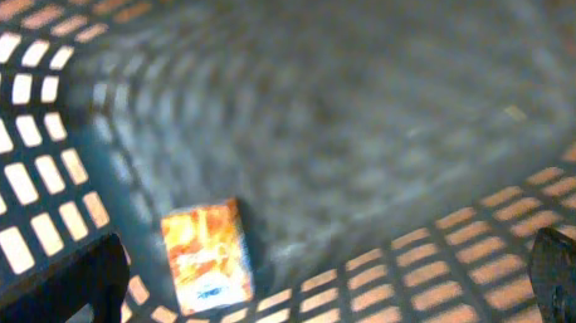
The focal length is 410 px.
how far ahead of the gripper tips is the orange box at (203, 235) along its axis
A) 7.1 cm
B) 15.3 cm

B

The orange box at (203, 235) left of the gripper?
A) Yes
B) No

A

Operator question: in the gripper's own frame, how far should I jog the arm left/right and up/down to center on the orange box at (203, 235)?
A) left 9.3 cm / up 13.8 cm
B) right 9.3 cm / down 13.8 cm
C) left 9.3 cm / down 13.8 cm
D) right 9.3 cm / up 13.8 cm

C

